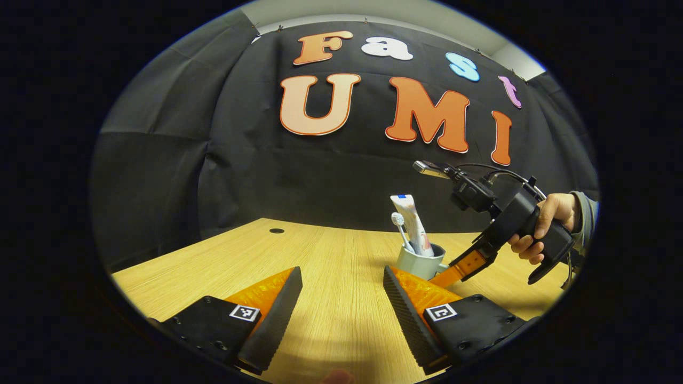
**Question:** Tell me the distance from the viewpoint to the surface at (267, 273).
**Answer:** 0.324 m.

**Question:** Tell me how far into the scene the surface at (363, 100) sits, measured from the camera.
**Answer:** 0.534 m.

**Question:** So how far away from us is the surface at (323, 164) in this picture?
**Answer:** 0.620 m.

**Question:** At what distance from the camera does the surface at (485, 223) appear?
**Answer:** 0.679 m.

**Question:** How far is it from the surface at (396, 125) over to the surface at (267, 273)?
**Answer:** 0.658 m.

